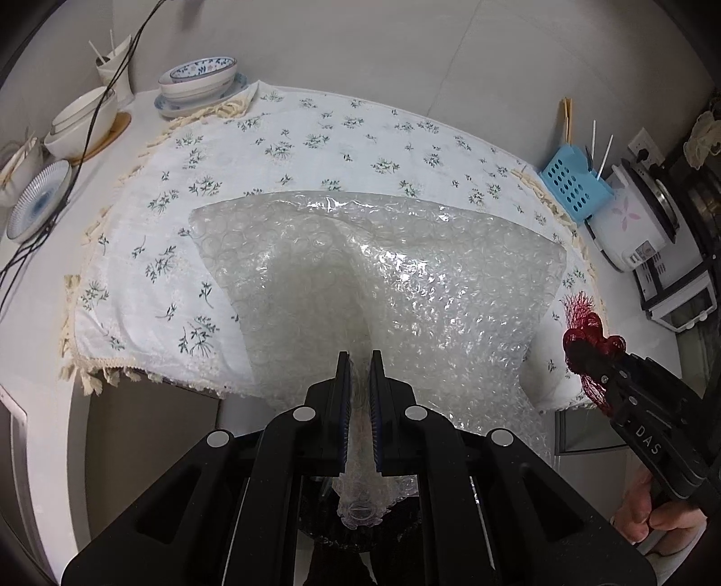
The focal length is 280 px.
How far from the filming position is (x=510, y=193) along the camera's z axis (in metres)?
0.442

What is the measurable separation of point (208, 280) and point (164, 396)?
0.376 meters

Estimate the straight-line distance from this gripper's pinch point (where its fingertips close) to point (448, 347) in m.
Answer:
0.047

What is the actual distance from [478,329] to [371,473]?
9.2 centimetres

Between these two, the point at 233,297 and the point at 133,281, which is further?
the point at 133,281

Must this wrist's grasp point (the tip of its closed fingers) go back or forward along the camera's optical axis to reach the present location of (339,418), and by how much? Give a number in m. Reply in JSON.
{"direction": "back", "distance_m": 0.054}

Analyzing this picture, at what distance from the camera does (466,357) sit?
0.133 meters

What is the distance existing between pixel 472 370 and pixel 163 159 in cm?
45.4

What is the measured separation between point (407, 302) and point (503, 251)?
63mm

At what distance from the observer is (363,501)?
4.60 inches

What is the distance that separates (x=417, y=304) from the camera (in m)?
0.132

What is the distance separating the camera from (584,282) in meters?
0.397

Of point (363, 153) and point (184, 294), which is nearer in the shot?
point (184, 294)

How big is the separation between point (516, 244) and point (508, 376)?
0.075 metres

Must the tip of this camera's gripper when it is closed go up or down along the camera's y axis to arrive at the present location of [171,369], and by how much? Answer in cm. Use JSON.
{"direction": "down", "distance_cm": 3.7}

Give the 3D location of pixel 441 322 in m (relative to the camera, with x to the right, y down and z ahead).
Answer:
(0.041, 0.013, 0.133)

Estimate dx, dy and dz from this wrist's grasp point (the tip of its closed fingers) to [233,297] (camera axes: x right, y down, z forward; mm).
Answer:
(-63, -34, 1)

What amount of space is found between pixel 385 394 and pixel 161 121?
0.582 metres

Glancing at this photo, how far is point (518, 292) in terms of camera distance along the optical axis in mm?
136

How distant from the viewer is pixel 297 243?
127 millimetres

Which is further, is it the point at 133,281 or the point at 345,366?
the point at 133,281

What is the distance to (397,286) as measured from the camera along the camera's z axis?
131mm

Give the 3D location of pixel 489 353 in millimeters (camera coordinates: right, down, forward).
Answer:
(70, 30, 134)

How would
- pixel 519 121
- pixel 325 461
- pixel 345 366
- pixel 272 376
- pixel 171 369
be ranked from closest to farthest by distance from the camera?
pixel 325 461, pixel 345 366, pixel 272 376, pixel 171 369, pixel 519 121

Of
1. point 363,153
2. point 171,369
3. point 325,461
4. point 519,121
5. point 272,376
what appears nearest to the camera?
point 325,461

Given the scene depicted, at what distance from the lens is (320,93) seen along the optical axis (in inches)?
18.03

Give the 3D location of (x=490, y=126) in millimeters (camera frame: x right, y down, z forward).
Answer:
(296, -379, 483)
